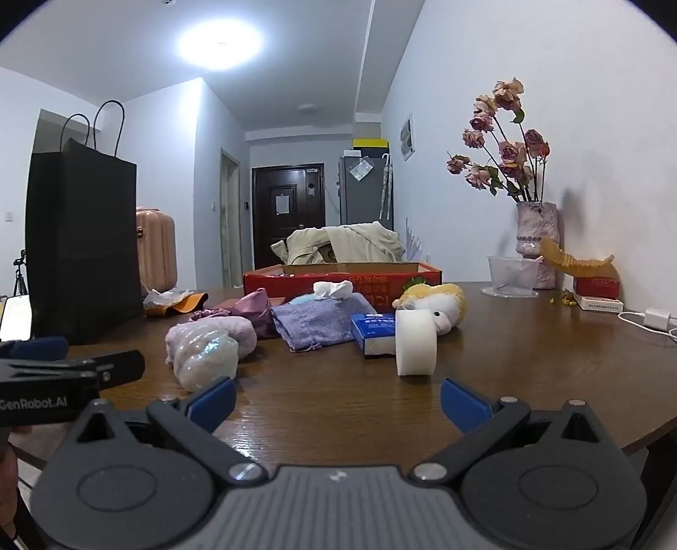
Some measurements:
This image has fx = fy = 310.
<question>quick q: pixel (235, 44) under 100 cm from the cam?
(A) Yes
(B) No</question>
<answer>B</answer>
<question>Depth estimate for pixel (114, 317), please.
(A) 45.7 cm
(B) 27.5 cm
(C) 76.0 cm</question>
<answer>A</answer>
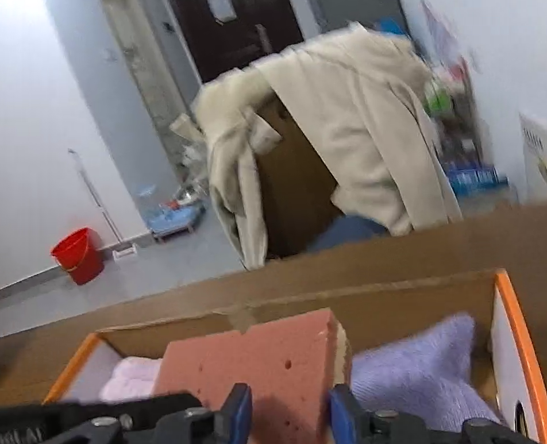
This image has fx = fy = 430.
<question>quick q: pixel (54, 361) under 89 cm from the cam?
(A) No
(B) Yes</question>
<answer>B</answer>
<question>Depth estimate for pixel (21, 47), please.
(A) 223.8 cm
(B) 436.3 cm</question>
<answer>A</answer>
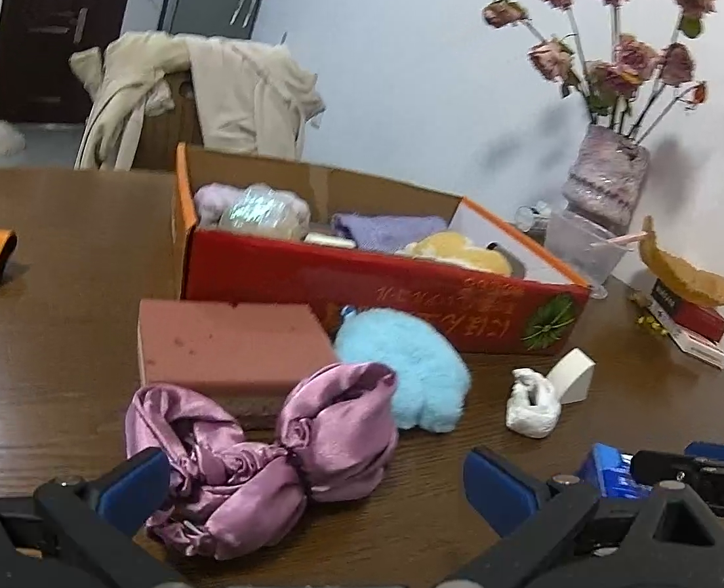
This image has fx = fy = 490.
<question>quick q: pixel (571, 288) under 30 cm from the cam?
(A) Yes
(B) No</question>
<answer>B</answer>
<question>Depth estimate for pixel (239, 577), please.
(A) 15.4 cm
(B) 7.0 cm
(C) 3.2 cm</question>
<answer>A</answer>
